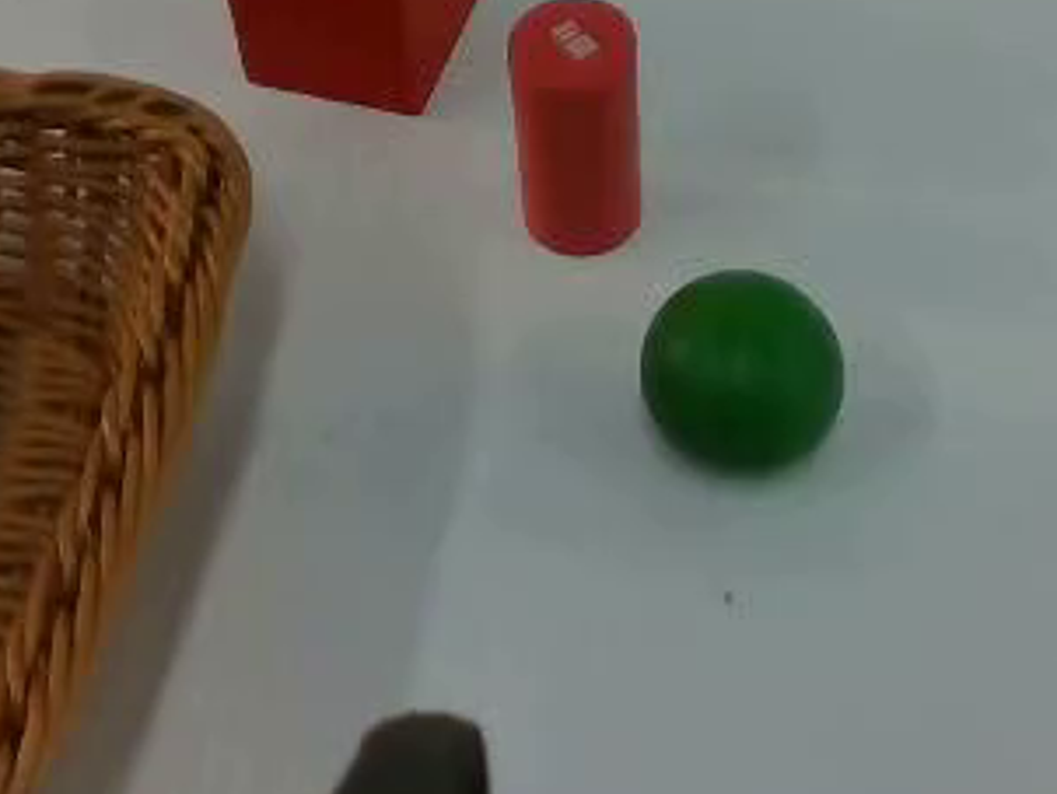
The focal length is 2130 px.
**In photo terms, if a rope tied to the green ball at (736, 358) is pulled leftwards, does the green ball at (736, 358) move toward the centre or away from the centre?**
toward the centre

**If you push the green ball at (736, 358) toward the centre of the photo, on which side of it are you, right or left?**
right

